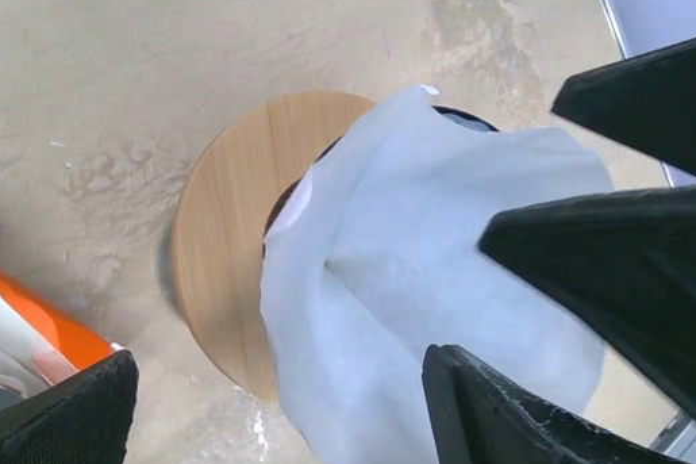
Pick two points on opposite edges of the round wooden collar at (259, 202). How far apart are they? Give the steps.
Actual size: about 9.7 cm
Opposite edges: (208, 356), (296, 93)
Size in the image = sqrt((296 - 208)^2 + (356 - 93)^2) = 277 px
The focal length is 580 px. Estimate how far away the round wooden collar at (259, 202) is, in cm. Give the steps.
Depth = focal length * actual size / size in the image = 580 * 9.7 / 277 = 20.3 cm
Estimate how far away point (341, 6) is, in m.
0.379
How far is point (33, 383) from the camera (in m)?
0.258
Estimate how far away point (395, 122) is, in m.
0.132
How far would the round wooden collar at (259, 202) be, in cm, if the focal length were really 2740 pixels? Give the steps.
Depth = focal length * actual size / size in the image = 2740 * 9.7 / 277 = 95.9 cm
